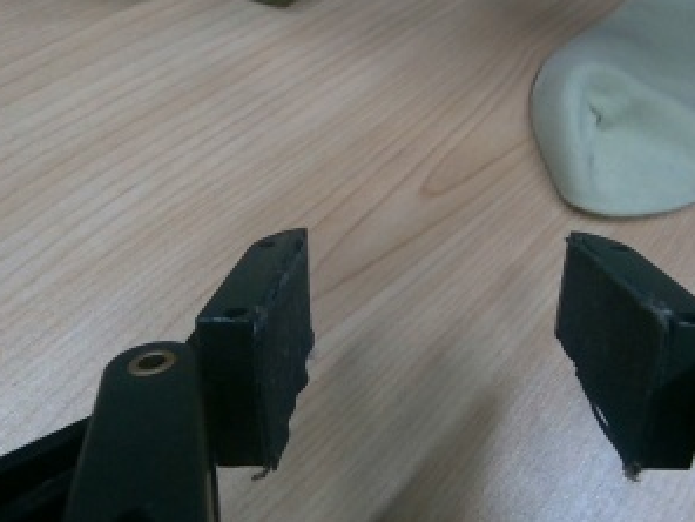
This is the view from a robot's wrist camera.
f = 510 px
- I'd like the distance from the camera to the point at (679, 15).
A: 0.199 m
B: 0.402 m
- A: 0.199 m
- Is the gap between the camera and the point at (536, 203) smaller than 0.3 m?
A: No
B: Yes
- B: Yes
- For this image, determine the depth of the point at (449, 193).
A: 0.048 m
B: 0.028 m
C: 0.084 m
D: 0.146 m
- D: 0.146 m
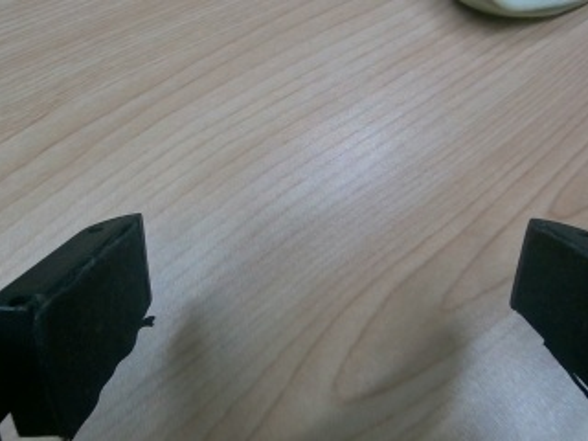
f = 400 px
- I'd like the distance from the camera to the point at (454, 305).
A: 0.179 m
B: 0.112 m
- B: 0.112 m
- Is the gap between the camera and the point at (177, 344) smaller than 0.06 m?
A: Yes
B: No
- B: No
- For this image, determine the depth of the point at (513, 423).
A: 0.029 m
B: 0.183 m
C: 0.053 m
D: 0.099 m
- D: 0.099 m
